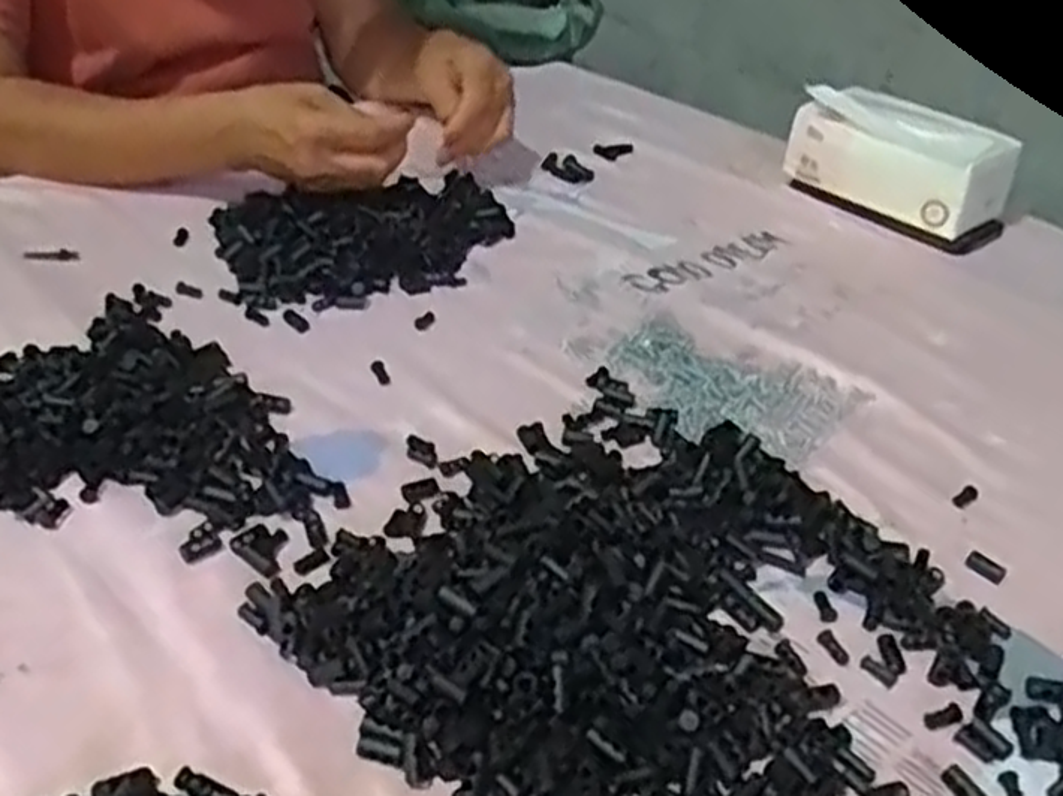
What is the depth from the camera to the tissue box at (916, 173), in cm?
90.1
